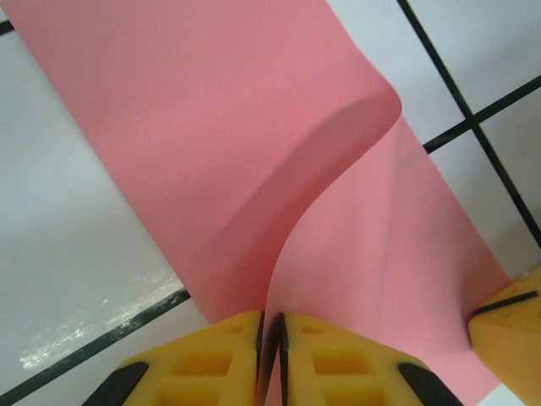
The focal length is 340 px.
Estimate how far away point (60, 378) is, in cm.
9.8
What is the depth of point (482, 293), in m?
0.119
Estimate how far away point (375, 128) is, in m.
0.118
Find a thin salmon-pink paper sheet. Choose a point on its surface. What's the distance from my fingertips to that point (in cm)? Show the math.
Where the fingertips would meet: pixel (273, 326), depth ≈ 9.4 cm
Thin salmon-pink paper sheet: pixel (258, 145), depth ≈ 11.2 cm
Ahead = object depth - fingertip depth = 11.2 - 9.4 = 1.8 cm
Right of the fingertips ≈ -0.5 cm
Down from the fingertips ≈ -5.4 cm
Distance = √(ahead² + right² + down²) = √(1.8² + (-0.5)² + (-5.4)²) = 5.7 cm
